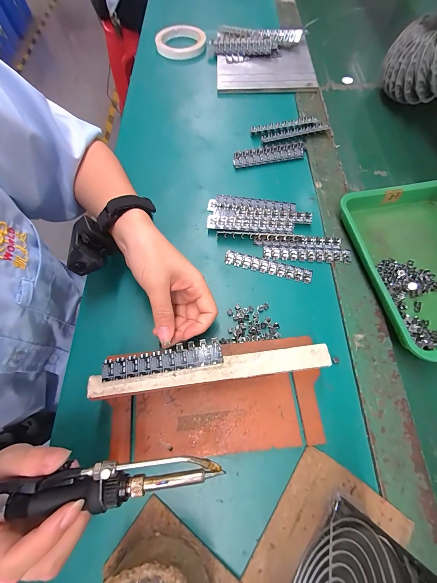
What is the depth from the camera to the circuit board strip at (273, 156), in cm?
37.3
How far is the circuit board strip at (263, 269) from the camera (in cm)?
30.4
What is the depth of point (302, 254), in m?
0.306
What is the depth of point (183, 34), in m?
0.493
